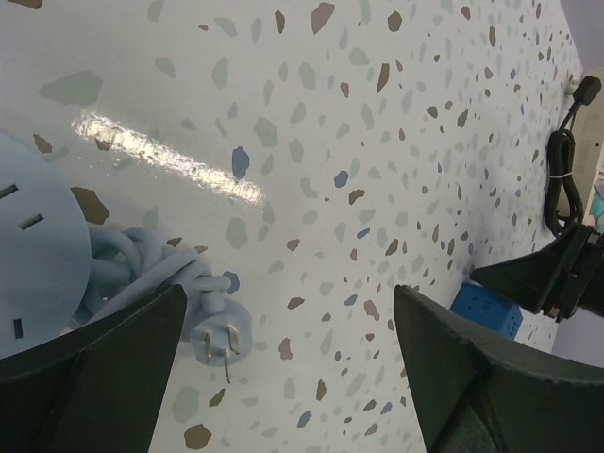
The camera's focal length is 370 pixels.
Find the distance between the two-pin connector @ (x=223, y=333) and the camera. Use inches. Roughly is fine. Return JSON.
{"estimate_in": 8}

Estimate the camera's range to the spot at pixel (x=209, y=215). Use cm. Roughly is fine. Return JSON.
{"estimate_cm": 22}

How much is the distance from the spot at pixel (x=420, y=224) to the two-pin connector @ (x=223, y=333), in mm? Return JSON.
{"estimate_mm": 234}

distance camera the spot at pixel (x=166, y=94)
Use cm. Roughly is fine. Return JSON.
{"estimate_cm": 19}

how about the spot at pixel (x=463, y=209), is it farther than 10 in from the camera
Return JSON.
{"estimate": true}

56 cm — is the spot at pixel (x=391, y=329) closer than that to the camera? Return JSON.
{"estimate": true}

